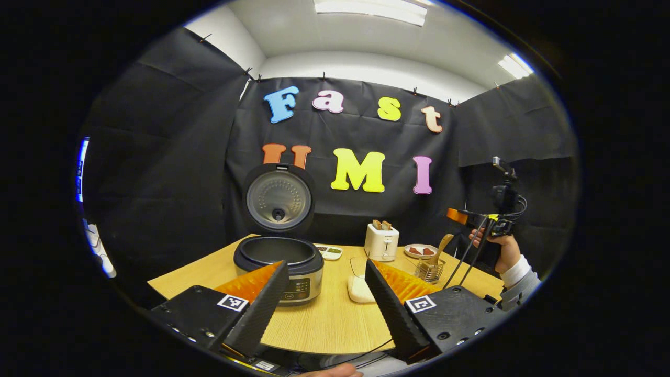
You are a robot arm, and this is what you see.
camera range to the spot at (314, 294) ... 33.0 cm
white toaster pixel ... (381, 241)
the spot at (407, 142) / the spot at (325, 157) distance ... 56.4 cm
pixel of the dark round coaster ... Not found
rice cooker position in the image ... (312, 274)
